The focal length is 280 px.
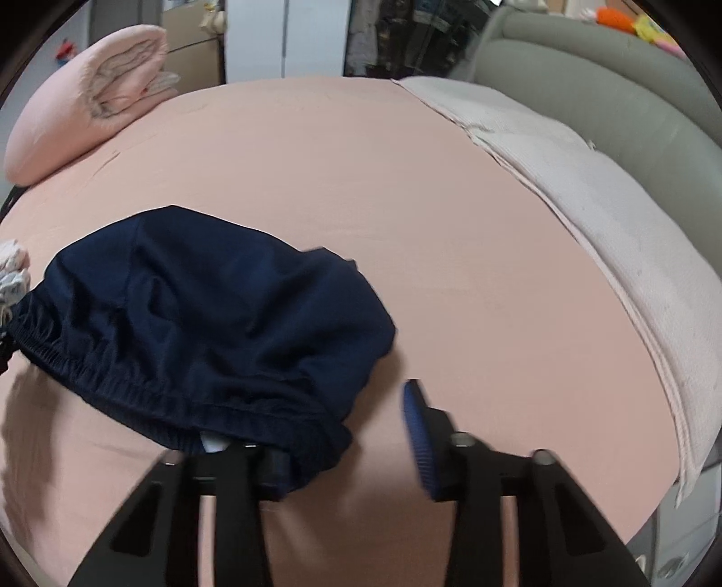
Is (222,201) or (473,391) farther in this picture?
(222,201)

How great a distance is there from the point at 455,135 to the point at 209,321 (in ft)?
1.815

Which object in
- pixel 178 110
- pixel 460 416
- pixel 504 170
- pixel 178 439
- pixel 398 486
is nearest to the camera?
pixel 178 439

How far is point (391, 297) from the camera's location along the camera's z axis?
18.8 cm

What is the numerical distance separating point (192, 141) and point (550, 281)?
1.855 ft

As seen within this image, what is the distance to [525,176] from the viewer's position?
0.364 meters

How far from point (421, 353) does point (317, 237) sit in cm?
12.4

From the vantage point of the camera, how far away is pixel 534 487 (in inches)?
2.15

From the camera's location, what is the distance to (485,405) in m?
0.148

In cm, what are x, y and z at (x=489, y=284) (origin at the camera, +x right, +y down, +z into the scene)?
(10.2, -2.5, 20.6)

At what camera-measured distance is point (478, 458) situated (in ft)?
0.224

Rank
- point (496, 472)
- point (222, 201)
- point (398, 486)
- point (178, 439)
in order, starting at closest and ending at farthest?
point (496, 472) → point (178, 439) → point (398, 486) → point (222, 201)

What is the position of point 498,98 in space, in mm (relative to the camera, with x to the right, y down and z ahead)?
(447, -708, 623)

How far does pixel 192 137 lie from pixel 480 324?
1.794 feet

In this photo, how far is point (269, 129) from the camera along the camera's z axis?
0.376m

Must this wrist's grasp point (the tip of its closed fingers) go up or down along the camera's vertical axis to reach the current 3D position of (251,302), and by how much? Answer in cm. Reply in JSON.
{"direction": "up", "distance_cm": 4.2}

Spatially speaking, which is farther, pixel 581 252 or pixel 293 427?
pixel 581 252

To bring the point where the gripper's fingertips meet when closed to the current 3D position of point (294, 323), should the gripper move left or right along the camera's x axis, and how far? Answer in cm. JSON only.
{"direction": "left", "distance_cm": 2.7}

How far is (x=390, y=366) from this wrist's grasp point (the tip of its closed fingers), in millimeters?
34

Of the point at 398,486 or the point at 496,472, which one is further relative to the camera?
the point at 398,486

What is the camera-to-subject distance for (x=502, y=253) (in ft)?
0.768

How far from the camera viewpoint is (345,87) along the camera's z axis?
673mm

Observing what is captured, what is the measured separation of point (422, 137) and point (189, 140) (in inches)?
16.47

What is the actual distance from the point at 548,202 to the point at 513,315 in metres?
0.269

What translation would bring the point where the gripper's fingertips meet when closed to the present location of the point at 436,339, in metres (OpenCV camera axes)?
(0.046, -0.022, 0.043)

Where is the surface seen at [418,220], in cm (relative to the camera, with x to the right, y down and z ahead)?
(5.3, -8.9, 24.7)

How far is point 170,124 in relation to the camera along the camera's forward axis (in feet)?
1.442
